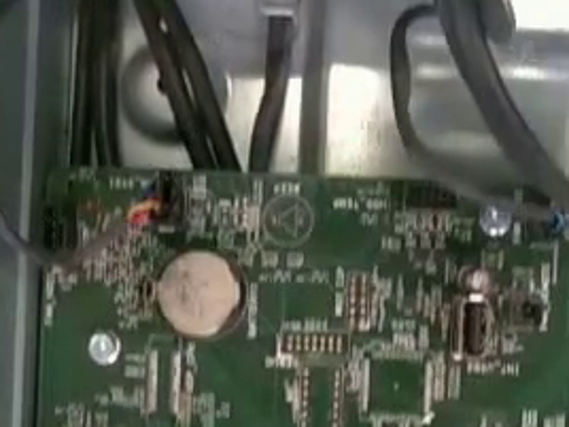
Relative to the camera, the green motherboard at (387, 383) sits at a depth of 206 millimetres.
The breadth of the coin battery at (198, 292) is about 21 millimetres.
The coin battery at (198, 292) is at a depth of 201 millimetres.
